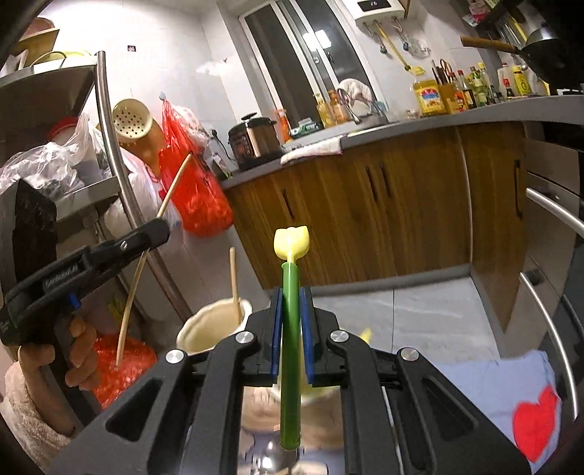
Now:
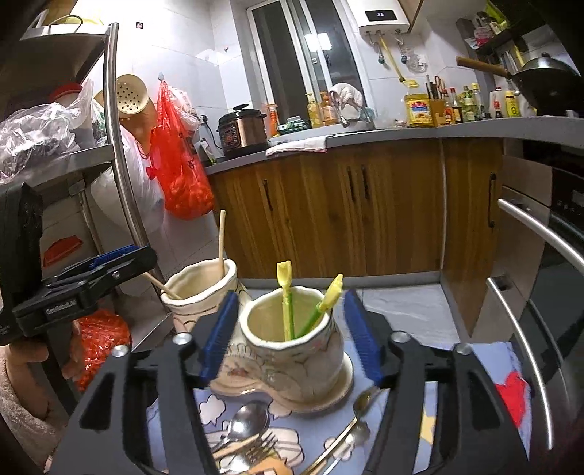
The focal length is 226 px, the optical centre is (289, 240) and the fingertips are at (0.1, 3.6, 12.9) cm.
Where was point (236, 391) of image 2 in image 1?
[264, 427]
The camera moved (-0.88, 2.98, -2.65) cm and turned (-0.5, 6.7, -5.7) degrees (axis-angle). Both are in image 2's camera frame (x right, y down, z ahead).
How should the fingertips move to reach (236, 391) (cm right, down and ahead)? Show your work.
In image 1: (264, 427)
Lens distortion: too large to triangulate
Depth ≈ 20.8 cm
Right of the camera ≈ -6.0 cm
Down from the camera ≈ 17.1 cm
From the fingertips = (right, down, depth) - fingertips = (-6.0, 17.1, 20.8) - (0.1, 3.6, 12.9) = (-6.1, 13.5, 7.9) cm
If I closed now, would that point be between the fingertips? no
